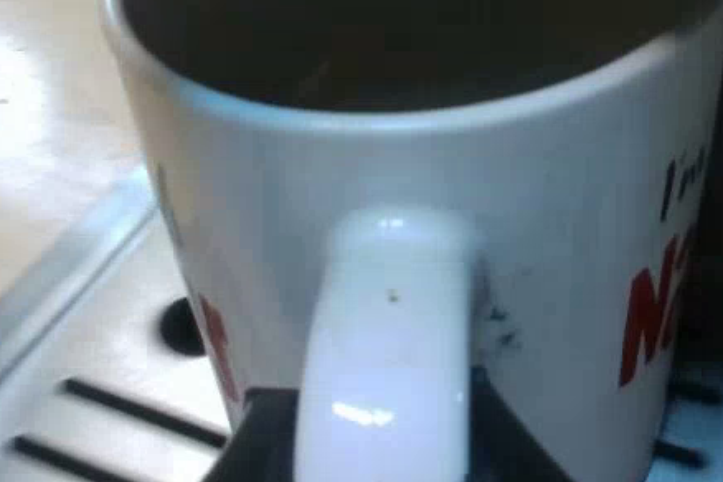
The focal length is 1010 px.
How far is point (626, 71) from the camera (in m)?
0.11
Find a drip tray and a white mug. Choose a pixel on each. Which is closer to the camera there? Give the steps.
Drip tray: at (40, 456), depth ≈ 19.1 cm
White mug: at (370, 255), depth ≈ 10.8 cm
Compare the depths: 10.8 < 19.1
Answer: white mug
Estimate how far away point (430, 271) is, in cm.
10.6
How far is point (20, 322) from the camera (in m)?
0.22
